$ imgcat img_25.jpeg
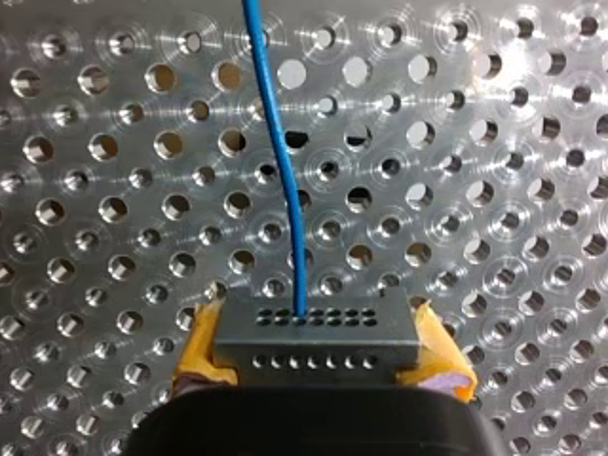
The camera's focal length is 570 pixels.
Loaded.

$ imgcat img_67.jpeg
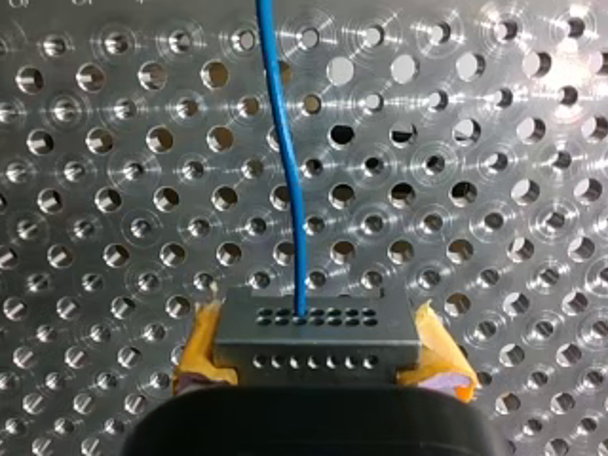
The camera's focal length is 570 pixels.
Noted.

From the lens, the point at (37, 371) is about 21.8 cm away.
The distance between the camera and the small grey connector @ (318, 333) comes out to 11.4 cm.
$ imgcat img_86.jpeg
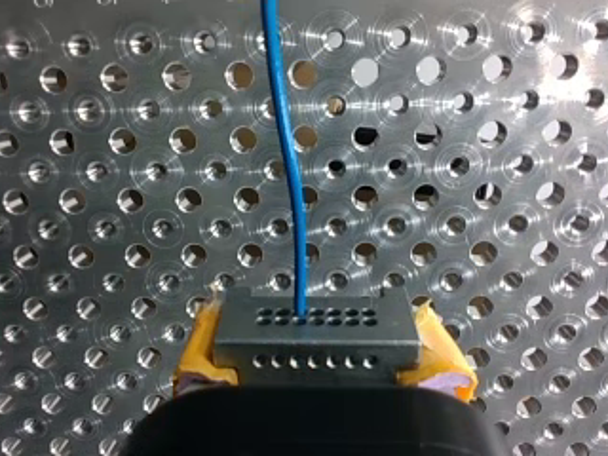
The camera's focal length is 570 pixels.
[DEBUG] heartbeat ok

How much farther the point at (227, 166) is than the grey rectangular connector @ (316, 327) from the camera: 7.7 cm.
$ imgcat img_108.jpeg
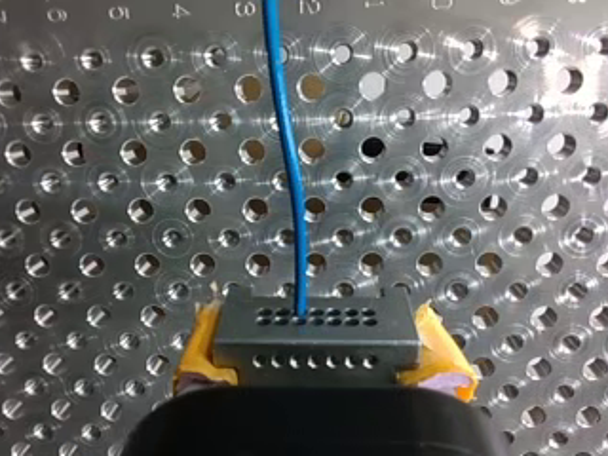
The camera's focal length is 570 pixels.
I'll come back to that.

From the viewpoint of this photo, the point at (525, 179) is 18.9 cm away.
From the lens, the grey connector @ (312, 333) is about 11.5 cm away.
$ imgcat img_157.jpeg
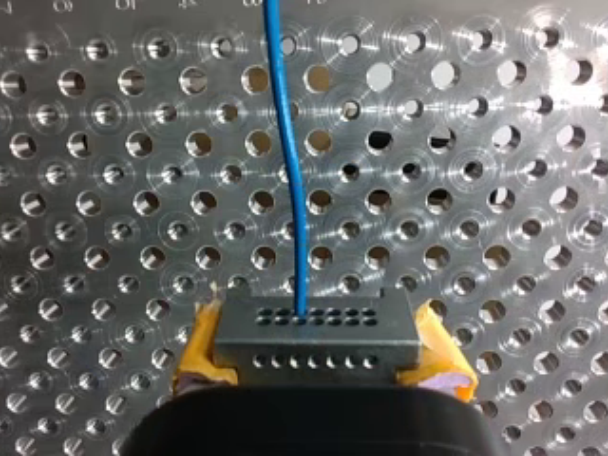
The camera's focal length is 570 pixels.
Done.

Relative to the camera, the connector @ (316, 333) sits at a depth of 11.5 cm.
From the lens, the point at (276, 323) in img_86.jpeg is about 11.7 cm away.
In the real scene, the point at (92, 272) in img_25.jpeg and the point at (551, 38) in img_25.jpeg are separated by 16.5 cm, point to point.
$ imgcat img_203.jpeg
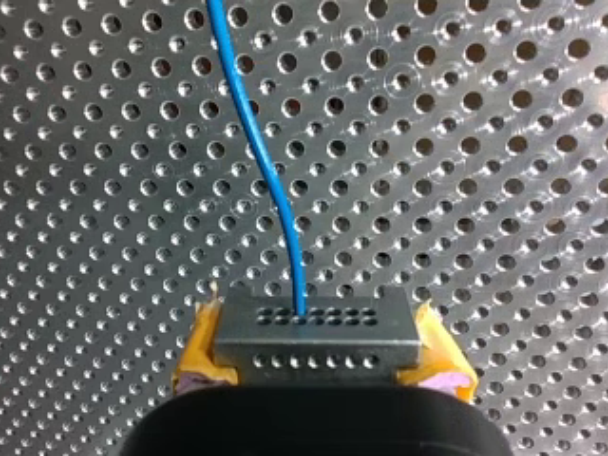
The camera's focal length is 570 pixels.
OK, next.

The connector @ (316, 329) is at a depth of 11.6 cm.
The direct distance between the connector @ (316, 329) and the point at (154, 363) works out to 26.8 cm.
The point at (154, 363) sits 35.7 cm from the camera.
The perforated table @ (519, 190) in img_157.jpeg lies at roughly 18.9 cm from the camera.
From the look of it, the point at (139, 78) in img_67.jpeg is 18.6 cm from the camera.
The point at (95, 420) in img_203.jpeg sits 39.0 cm from the camera.
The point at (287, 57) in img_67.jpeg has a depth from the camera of 18.2 cm.
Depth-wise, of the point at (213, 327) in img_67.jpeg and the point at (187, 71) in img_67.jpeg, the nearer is the point at (213, 327) in img_67.jpeg.
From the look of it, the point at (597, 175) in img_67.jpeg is 18.7 cm from the camera.
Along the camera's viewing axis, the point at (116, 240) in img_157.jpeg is 20.4 cm out.
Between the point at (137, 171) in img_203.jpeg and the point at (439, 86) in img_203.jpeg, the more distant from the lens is the point at (137, 171) in img_203.jpeg.
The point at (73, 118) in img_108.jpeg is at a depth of 19.3 cm.
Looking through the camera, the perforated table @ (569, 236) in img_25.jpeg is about 19.5 cm away.
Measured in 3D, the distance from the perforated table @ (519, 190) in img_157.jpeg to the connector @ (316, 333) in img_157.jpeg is 10.7 cm.
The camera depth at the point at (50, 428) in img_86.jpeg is 22.5 cm.
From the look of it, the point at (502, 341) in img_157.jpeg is 20.4 cm from the camera.
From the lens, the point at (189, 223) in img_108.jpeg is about 20.0 cm away.
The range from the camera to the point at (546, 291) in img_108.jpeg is 19.9 cm.
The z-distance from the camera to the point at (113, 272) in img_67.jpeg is 20.5 cm.
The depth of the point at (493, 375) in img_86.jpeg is 20.8 cm.
